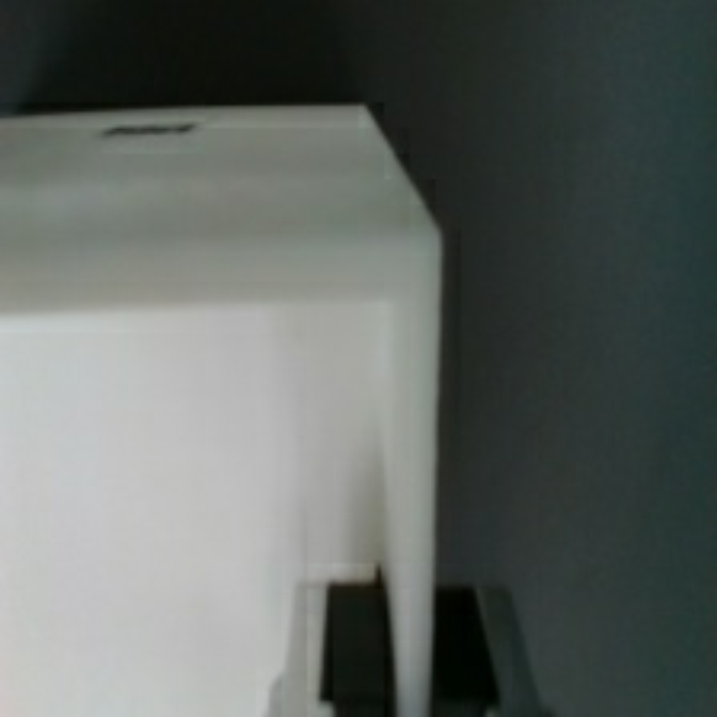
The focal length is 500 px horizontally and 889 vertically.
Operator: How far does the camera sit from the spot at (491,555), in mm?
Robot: Approximately 205mm
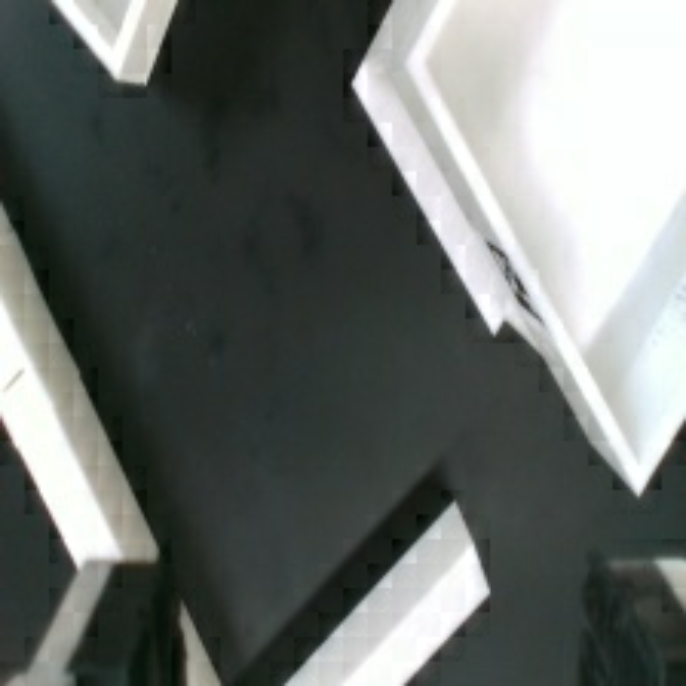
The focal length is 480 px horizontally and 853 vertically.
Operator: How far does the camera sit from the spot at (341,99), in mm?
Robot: Approximately 251mm
